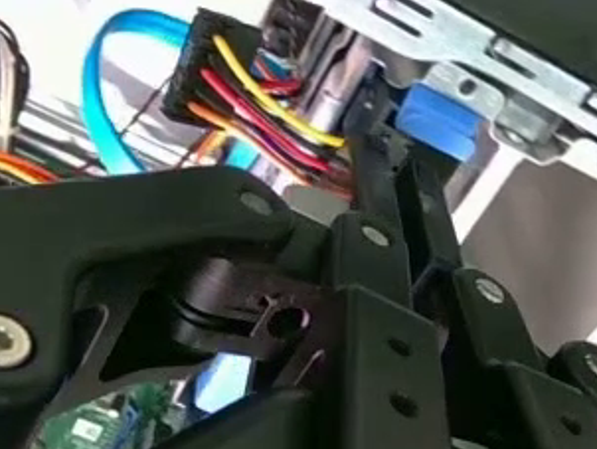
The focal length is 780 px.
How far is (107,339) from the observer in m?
0.103

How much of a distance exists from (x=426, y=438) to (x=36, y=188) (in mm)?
54

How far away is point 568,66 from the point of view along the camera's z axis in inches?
5.51

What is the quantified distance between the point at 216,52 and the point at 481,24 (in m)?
0.055

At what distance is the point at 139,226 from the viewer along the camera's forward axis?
0.097 meters

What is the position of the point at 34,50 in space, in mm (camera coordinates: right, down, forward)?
(-106, -70, 319)

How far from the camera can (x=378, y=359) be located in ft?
0.291

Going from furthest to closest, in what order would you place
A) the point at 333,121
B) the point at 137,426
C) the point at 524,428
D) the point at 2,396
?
the point at 137,426 → the point at 333,121 → the point at 524,428 → the point at 2,396

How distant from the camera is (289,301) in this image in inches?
4.60

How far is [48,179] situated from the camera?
0.248 meters

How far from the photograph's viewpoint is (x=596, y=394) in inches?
4.36

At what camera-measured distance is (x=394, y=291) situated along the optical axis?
0.114 metres

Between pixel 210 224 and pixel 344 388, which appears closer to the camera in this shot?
pixel 344 388

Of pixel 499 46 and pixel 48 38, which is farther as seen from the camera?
pixel 48 38

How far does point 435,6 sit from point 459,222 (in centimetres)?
5.6

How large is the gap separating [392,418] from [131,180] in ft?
0.157

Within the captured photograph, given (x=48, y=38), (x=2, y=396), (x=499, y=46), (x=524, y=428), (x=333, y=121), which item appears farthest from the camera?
(x=48, y=38)

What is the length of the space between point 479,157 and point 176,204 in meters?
0.089

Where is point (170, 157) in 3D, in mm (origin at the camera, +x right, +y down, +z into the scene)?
(-54, -29, 339)

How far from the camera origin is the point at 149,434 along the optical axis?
35.8 cm

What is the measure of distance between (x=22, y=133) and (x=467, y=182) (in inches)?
8.73

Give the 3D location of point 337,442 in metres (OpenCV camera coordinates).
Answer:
(0.004, 0.021, 0.077)

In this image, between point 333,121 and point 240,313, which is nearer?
point 240,313
